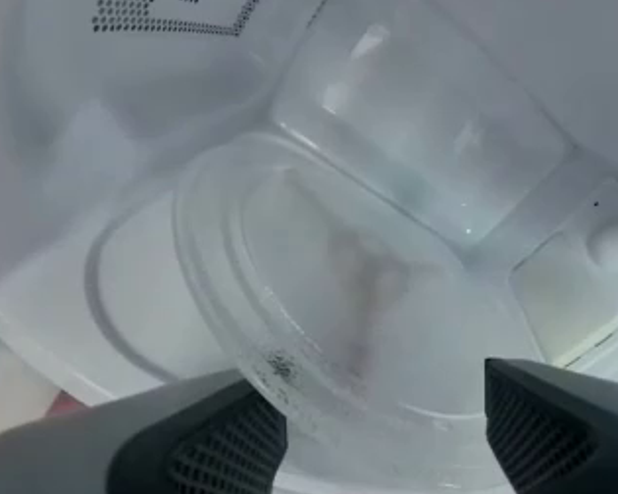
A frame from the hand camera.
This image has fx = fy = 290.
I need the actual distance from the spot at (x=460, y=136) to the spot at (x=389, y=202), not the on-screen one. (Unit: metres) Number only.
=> 0.095
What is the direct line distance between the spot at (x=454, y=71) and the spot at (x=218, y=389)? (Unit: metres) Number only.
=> 0.271
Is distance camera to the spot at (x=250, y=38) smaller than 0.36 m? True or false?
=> true
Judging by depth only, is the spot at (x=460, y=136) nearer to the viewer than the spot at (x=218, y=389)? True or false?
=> false
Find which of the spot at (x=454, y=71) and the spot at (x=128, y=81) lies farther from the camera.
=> spot at (x=454, y=71)
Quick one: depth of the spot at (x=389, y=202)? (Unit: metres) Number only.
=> 0.285
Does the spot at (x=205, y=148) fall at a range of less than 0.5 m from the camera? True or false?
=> true
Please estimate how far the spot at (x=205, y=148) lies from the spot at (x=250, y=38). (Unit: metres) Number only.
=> 0.085
